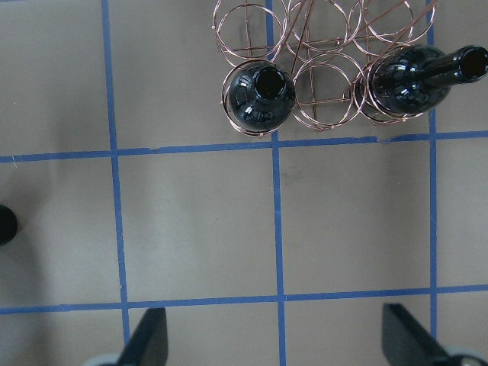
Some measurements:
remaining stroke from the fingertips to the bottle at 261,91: 128 mm
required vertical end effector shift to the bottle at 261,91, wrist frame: up 120 mm
